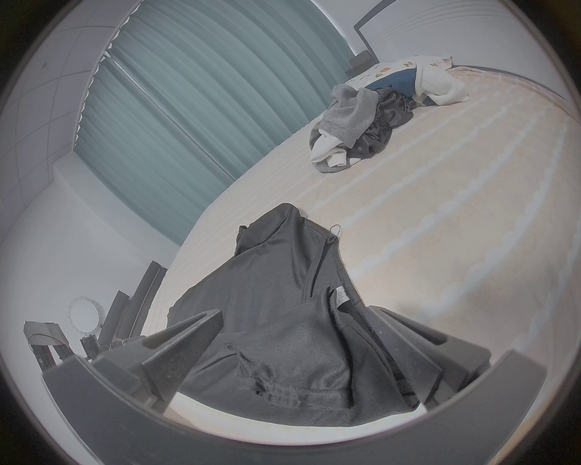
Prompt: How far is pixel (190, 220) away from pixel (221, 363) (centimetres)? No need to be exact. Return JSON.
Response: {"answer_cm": 222}

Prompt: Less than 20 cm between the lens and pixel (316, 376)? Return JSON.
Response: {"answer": true}

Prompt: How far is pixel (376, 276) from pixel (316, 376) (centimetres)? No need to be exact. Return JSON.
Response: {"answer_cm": 12}

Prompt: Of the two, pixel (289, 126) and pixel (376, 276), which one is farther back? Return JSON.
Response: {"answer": "pixel (289, 126)"}

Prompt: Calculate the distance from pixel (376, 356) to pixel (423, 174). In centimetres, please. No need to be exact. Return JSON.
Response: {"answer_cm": 24}

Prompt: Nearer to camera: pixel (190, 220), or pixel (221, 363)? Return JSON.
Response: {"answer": "pixel (221, 363)"}

